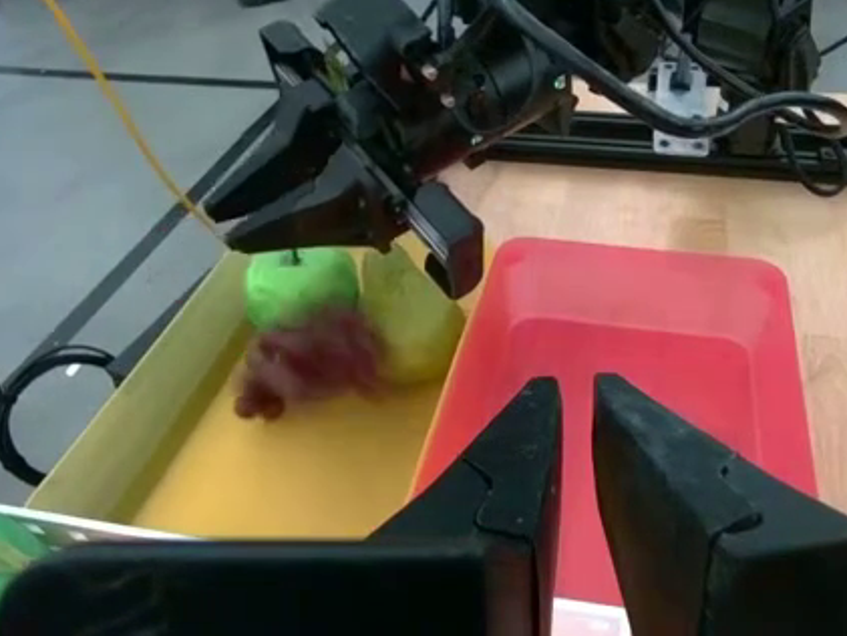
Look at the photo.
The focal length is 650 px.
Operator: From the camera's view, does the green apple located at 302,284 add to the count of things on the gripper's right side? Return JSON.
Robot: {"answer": "no"}
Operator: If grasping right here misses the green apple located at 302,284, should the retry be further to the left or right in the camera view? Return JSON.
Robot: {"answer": "left"}
